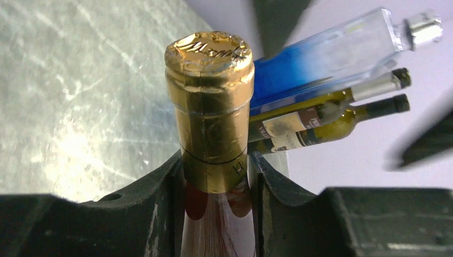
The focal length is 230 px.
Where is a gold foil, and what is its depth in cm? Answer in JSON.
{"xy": [210, 72], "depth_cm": 6.6}
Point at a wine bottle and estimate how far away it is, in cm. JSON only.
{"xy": [334, 131], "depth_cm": 39.9}
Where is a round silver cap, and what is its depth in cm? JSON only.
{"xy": [423, 24], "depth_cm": 21.9}
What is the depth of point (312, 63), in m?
0.259
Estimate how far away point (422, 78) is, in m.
0.571
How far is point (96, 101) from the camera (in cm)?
24.4
